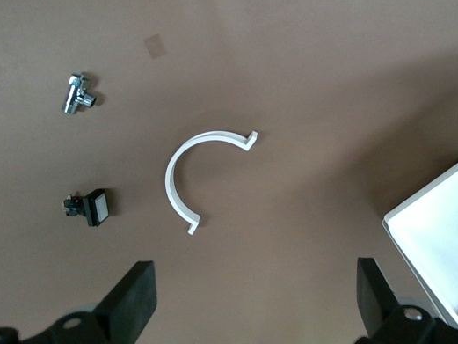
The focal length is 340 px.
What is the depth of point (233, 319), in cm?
62.4
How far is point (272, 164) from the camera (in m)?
0.546
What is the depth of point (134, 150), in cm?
52.4
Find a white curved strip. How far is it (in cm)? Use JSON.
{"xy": [170, 177], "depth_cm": 52.6}
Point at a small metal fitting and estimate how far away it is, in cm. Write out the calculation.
Pixel: (79, 93)
Edges: (69, 93), (96, 98)
Apparent span = sqrt((96 - 69)^2 + (98 - 93)^2) = 27 px
Actual span ≈ 3.7 cm
Depth = focal length * actual span / apparent span = 340 * 3.7 / 27 = 46.6 cm
